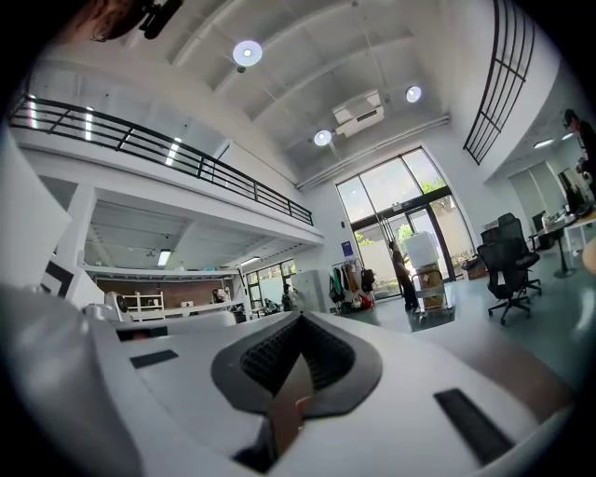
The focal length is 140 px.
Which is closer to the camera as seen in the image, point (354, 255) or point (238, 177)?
point (238, 177)

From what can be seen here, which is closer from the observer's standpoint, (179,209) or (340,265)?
(179,209)

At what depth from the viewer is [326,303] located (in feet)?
14.726

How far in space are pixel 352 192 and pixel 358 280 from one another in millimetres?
3101

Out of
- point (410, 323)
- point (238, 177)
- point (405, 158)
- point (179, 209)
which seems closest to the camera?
point (179, 209)

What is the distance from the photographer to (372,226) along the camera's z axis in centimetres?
431.3

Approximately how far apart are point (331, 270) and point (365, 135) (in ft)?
16.189

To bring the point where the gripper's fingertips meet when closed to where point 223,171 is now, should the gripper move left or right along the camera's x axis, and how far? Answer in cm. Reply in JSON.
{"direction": "left", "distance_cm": 154.9}

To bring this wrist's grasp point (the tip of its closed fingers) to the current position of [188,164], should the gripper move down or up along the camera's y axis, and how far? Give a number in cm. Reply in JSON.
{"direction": "up", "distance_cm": 146.0}

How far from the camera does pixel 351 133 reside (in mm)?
3689

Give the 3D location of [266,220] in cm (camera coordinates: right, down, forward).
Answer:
(-69.8, -43.5, 280.6)

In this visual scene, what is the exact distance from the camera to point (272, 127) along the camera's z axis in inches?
148.81

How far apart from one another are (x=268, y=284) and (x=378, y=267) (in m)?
4.586

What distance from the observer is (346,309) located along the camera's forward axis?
393.1 cm

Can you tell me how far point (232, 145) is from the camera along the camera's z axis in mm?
3079

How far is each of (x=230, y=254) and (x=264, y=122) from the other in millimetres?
4436

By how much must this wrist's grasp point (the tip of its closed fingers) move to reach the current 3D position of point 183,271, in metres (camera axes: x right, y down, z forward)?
(-1.371, 0.300, 1.247)

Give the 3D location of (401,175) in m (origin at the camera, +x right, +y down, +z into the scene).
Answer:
(3.410, -2.233, 3.886)

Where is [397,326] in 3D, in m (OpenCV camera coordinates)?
(1.791, 1.582, 2.072)

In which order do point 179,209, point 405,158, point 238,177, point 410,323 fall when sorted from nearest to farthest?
1. point 179,209
2. point 410,323
3. point 238,177
4. point 405,158

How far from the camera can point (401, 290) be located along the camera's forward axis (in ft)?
11.789

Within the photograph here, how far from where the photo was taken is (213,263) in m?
4.794

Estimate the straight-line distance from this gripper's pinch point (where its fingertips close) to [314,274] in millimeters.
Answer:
4646

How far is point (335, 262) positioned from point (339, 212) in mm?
1709

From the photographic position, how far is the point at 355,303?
145.57 inches

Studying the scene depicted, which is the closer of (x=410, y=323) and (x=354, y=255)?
(x=410, y=323)

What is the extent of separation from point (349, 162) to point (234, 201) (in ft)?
13.528
